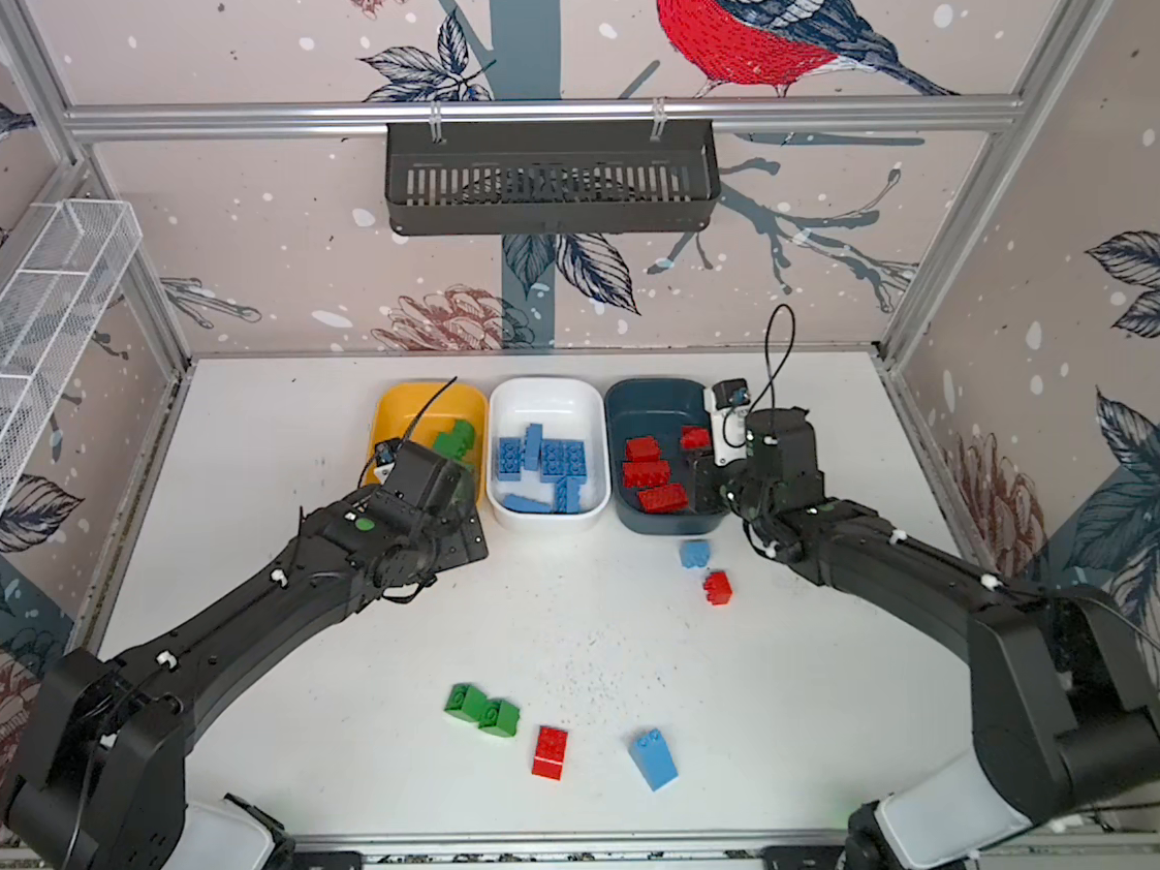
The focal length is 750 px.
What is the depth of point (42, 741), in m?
0.435
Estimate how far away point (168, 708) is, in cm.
43.8
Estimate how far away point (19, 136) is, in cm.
90.9
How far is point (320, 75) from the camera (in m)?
0.936
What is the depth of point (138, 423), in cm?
118.3
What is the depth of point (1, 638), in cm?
85.5
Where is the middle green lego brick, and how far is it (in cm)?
(465, 702), 85.0 cm
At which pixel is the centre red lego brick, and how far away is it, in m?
(664, 499), 1.028 m
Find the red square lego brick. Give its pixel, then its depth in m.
(638, 449), 1.076 m
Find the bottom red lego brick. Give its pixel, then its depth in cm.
(549, 759), 82.3 cm
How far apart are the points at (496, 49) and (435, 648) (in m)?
0.730
